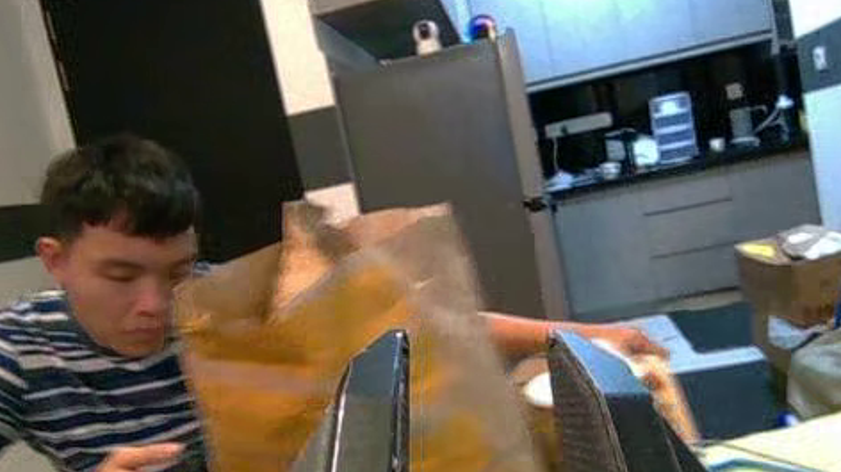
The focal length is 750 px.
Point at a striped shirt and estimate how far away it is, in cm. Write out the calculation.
Location: (25, 378)
Edges: (9, 307), (47, 457)
Size in the image = sqrt((47 - 9)**2 + (457 - 307)**2) = 155 px
Physical size ~ 20.4 cm
Depth = focal length * physical size / size in the image = 750 * 20.4 / 155 = 98.7 cm
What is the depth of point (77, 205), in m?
0.84
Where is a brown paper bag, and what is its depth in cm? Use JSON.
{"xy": [275, 323], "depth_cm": 37.5}
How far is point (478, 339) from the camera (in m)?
0.48
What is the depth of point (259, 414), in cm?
39.5
